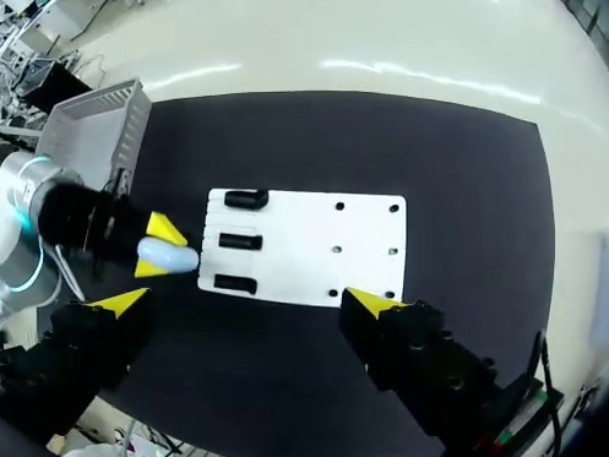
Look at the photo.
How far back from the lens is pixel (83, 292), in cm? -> That's 37.2 centimetres.
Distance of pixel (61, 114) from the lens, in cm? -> The camera is 40.2 centimetres from pixel (61, 114).
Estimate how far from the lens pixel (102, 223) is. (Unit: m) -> It's roughly 0.214 metres from the lens.
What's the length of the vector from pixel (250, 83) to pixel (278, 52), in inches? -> ~11.8 inches
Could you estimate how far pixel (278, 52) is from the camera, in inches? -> Approximately 51.9 inches.
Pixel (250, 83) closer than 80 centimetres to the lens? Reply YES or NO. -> NO
